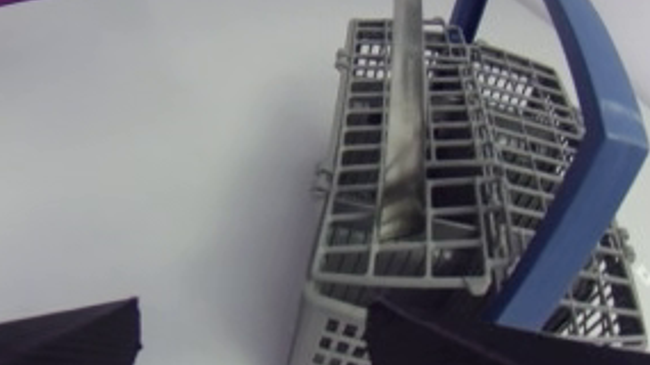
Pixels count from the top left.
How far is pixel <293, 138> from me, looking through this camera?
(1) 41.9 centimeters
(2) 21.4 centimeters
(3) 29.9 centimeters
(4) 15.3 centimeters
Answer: 1
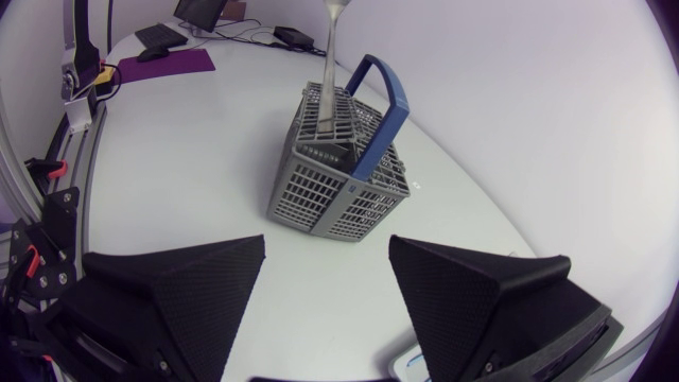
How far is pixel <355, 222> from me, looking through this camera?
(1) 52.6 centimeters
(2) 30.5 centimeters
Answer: 2
